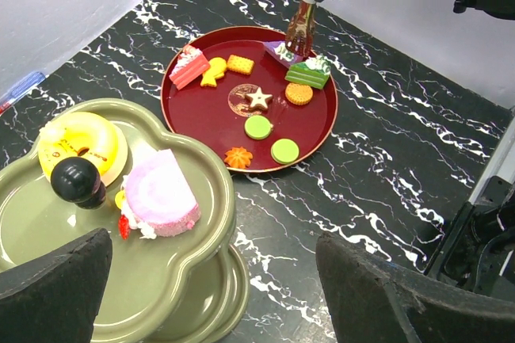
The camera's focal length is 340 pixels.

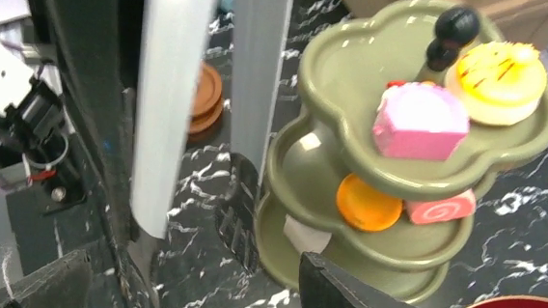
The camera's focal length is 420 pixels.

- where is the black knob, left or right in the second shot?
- right
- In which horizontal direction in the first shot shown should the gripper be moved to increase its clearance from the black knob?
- right
